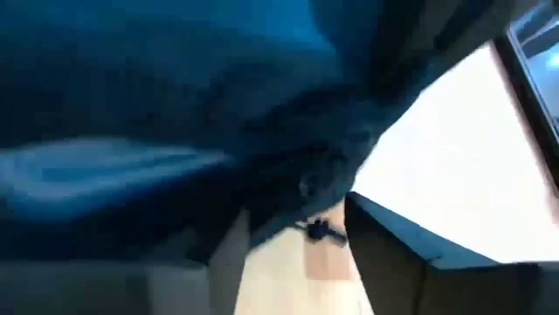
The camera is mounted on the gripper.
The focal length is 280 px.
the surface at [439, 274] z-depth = 2.2 inches.
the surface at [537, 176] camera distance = 13.5 inches.
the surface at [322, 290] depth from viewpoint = 7.4 inches.
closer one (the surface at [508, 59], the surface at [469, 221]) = The surface at [469, 221].
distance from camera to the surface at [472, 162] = 12.1 inches.
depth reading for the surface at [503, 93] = 15.5 inches.
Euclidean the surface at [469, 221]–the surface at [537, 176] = 6.2 inches.
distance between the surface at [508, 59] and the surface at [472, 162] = 9.0 inches.
